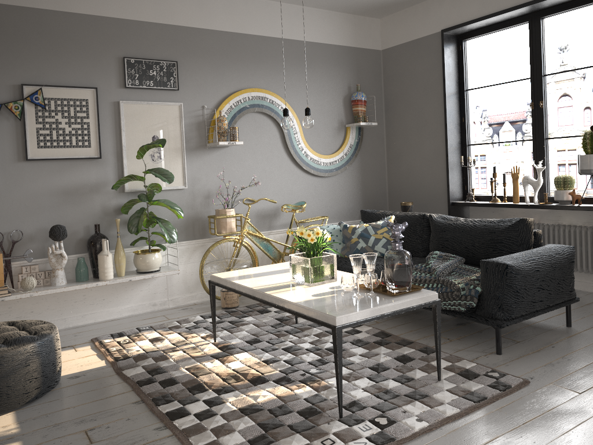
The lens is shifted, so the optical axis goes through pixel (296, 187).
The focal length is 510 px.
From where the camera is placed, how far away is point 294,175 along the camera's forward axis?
5.53 meters

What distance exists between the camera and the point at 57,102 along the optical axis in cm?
421

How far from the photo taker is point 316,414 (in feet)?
8.17

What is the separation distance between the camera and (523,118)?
38.0m

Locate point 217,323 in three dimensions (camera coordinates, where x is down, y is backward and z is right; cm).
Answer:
(109, -412, -64)

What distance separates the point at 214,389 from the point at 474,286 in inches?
68.5

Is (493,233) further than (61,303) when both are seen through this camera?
No

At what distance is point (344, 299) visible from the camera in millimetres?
2746

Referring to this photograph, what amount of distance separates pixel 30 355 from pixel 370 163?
426 cm

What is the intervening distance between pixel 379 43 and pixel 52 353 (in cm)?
487

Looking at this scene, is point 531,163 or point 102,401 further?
point 531,163

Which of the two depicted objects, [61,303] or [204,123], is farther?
[204,123]

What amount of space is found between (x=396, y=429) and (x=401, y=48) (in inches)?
182

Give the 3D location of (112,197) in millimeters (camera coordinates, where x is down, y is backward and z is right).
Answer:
(91, -4472, -1610)

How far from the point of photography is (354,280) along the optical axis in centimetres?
320

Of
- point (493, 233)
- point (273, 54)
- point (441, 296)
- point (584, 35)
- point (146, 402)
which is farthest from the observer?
point (584, 35)

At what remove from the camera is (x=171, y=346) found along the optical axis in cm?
361

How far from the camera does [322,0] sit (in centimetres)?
545

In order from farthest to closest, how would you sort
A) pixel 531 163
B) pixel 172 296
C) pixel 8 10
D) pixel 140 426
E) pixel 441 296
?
pixel 531 163 → pixel 172 296 → pixel 8 10 → pixel 441 296 → pixel 140 426

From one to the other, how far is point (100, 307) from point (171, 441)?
236 cm

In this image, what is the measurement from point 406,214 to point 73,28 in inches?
129

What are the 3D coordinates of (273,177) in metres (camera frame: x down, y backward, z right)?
(-0.11, -5.39, -0.24)

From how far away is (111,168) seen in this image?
4472 mm
